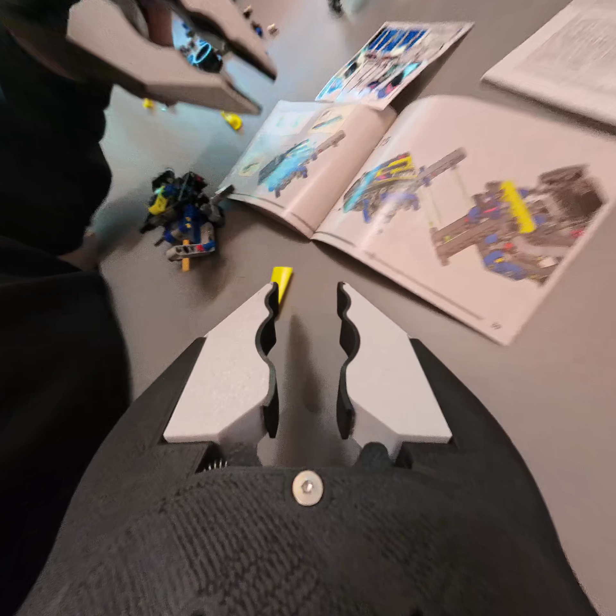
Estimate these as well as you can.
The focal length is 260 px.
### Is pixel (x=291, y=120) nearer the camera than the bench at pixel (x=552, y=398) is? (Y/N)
N

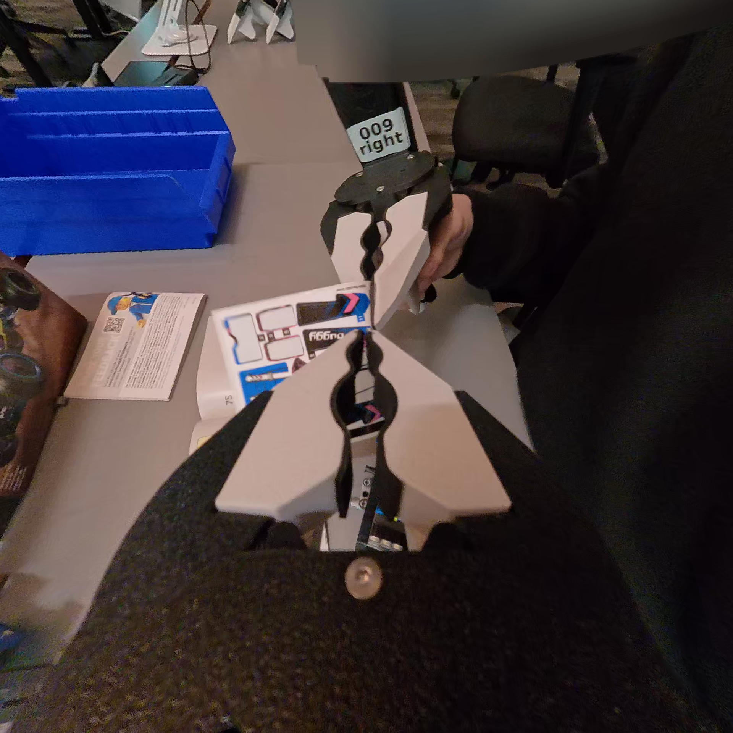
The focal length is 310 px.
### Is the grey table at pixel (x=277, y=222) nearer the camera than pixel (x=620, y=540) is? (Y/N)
N

